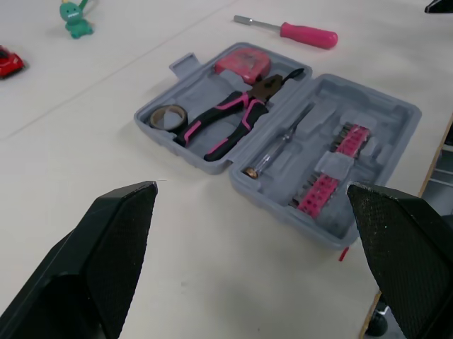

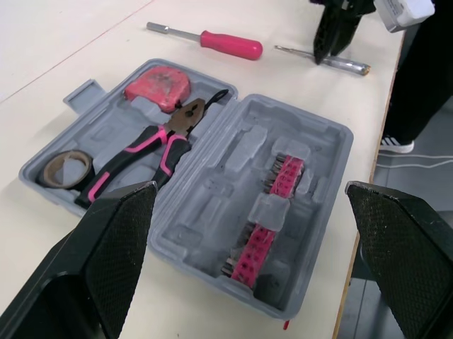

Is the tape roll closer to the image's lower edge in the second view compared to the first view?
Yes
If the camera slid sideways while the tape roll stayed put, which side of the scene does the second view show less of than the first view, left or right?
Left
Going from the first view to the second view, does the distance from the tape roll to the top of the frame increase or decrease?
Increase
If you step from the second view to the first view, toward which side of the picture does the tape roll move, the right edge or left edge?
Right edge
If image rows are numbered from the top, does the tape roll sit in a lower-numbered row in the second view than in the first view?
No
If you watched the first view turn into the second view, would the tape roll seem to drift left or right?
Left
